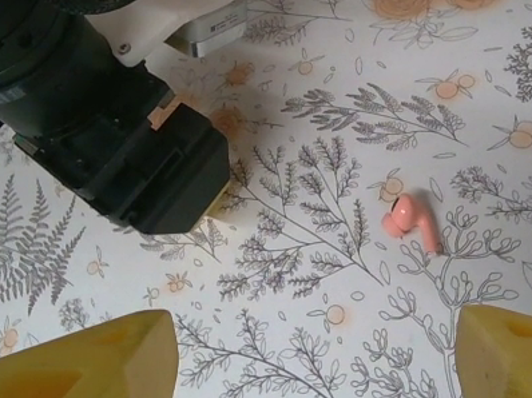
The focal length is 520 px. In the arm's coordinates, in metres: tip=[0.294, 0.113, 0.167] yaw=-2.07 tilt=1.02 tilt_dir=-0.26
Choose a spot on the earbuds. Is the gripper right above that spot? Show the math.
Earbuds: pixel (413, 218)
Going straight down, the gripper lands at: (449, 392)
Gap right in the image ≈ -0.005 m
Gap up in the image ≈ 0.074 m
Image right, in the arm's axes = (cos(yaw), sin(yaw)) = (cos(-2.07), sin(-2.07)) = (-0.479, -0.878)
Image up, in the arm's axes = (-sin(yaw), cos(yaw)) = (0.878, -0.479)
Move = gap right × image right + gap up × image up = -0.005 × (-0.479, -0.878) + 0.074 × (0.878, -0.479) = (0.067, -0.031) m
Goal = tip + move = (0.294, 0.113) + (0.067, -0.031) = (0.361, 0.082) m
Length of the move = √(0.067² + (-0.031)²) = 0.074 m
Lined up (within 0.02 m)? 0.074 ≥ 0.02, so no
